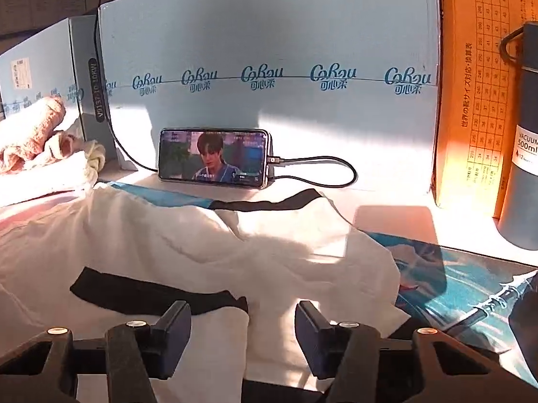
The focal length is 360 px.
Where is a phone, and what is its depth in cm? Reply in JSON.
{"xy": [232, 157], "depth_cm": 45.4}
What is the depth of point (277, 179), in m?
0.448
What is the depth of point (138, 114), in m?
0.511
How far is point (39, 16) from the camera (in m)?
1.888
